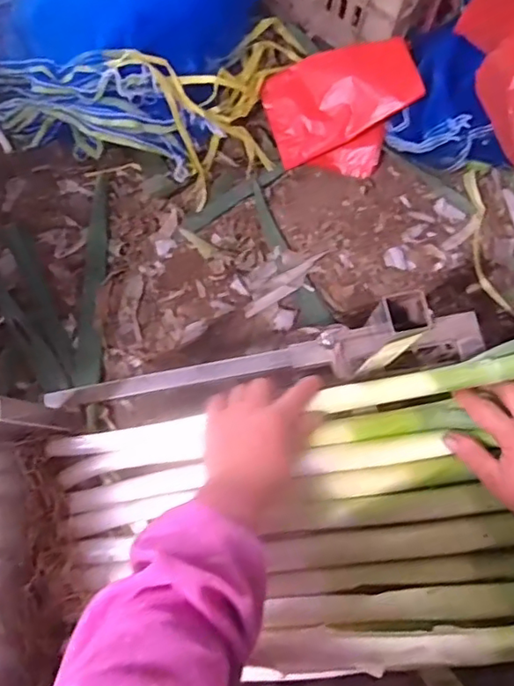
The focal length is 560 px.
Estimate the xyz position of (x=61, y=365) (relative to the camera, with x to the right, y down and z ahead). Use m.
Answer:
(-0.275, 0.031, 0.761)

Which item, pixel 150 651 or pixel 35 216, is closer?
pixel 150 651

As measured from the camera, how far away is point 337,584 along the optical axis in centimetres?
52.1

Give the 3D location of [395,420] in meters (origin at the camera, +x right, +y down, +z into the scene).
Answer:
(0.129, 0.072, 0.541)

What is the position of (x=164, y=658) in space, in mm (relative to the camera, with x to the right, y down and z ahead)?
(-57, 186, 339)

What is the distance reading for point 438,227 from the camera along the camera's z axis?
829 millimetres

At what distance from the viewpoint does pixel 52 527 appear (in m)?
0.523

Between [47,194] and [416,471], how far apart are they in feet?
2.174

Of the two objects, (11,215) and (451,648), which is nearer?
(451,648)

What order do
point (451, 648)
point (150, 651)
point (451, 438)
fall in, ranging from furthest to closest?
1. point (451, 438)
2. point (451, 648)
3. point (150, 651)

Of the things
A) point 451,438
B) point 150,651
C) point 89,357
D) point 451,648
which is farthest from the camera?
point 89,357

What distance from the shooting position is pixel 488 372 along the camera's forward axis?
51.7 centimetres

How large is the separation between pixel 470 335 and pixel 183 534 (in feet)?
1.154

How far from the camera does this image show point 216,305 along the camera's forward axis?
80.4 centimetres

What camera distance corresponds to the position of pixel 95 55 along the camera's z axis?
766 mm

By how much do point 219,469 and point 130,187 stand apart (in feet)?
1.754

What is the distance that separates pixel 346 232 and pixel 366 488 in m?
0.421

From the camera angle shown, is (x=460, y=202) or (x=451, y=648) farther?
(x=460, y=202)

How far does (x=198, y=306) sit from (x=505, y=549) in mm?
482

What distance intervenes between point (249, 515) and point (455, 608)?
8.01 inches

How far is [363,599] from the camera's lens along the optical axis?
51.9cm

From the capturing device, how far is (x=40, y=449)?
0.550 metres

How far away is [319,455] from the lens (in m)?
0.542
